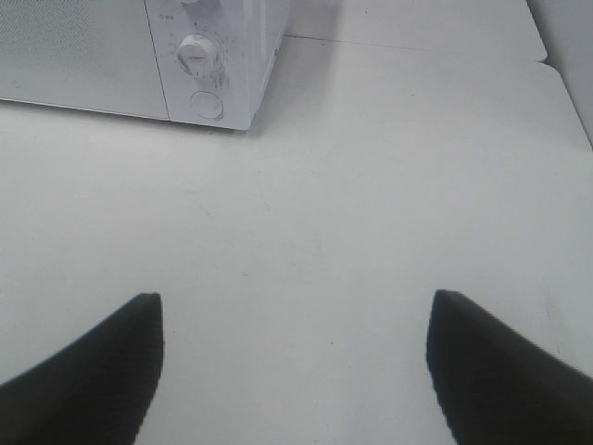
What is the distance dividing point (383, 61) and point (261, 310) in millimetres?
420

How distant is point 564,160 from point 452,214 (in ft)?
0.564

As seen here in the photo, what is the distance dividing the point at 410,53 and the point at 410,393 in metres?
0.489

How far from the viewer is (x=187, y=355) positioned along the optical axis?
0.365 m

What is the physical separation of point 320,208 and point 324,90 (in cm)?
20.4

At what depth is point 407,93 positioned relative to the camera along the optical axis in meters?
0.607

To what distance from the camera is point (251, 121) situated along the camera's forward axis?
517mm

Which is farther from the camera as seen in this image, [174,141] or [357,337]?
[174,141]

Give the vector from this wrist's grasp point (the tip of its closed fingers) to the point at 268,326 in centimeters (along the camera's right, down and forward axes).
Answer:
(-2.4, 6.9, 26.2)

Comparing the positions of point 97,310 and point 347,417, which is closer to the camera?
point 347,417

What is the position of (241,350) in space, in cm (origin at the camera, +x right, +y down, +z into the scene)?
(-4.4, 11.6, 36.9)

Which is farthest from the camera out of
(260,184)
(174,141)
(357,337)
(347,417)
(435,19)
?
(435,19)

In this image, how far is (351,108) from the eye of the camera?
0.581 m

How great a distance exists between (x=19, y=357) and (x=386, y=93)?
0.489 metres

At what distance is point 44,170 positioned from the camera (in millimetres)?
491

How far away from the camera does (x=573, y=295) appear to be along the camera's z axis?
41.6 centimetres

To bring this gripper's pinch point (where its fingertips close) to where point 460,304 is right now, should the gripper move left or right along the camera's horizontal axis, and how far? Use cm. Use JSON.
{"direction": "right", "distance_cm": 3.8}

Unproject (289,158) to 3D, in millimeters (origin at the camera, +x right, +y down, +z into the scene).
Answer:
(-8, -52, 517)

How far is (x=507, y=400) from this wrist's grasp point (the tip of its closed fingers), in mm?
53

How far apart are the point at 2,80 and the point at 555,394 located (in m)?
0.603

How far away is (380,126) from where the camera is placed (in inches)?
22.01

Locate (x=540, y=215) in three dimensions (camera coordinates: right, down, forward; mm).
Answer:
(249, 11, 476)

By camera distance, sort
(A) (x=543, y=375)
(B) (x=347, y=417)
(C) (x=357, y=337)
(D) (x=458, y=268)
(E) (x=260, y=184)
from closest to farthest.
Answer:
(A) (x=543, y=375), (B) (x=347, y=417), (C) (x=357, y=337), (D) (x=458, y=268), (E) (x=260, y=184)

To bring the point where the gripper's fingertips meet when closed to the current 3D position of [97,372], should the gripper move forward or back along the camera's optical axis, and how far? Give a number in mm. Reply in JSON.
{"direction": "back", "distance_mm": 38}

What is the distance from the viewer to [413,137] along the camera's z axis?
54.9 cm

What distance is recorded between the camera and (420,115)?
0.578 metres

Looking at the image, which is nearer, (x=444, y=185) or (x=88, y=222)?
(x=88, y=222)
